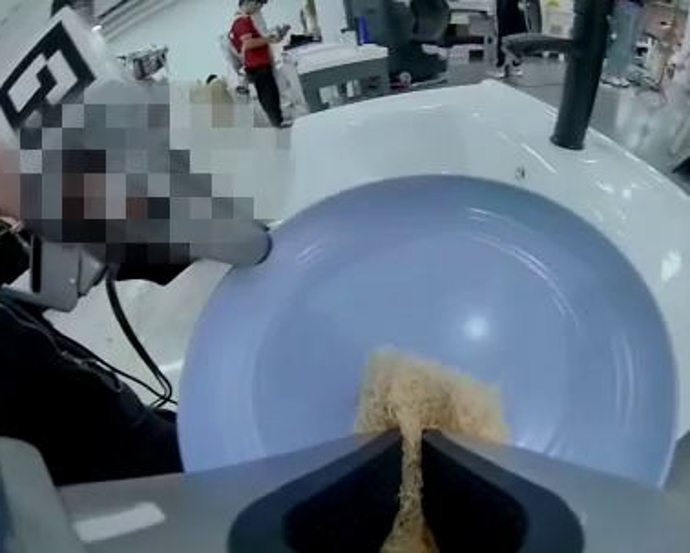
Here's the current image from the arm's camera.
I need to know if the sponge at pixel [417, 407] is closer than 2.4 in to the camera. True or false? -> false
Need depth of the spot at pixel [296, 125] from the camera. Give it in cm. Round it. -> Roughly 48 cm from the viewpoint.
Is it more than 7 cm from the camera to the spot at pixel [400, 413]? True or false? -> true
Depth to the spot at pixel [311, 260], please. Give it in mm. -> It's about 185 mm away.
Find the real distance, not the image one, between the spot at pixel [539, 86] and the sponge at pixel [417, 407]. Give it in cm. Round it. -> Around 311 cm.
